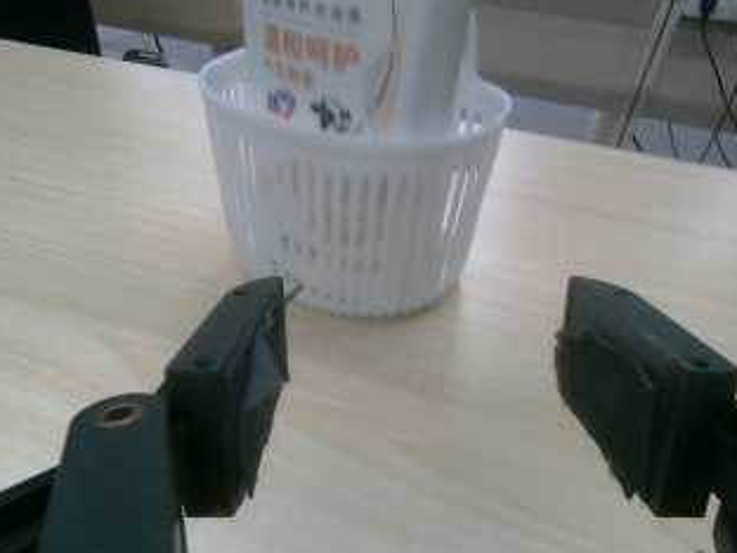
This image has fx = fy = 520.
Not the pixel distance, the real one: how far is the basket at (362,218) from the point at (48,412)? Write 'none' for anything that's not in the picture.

148 mm

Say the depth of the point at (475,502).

185 mm

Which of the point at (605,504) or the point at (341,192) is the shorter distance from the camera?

The point at (605,504)

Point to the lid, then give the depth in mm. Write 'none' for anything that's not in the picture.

none

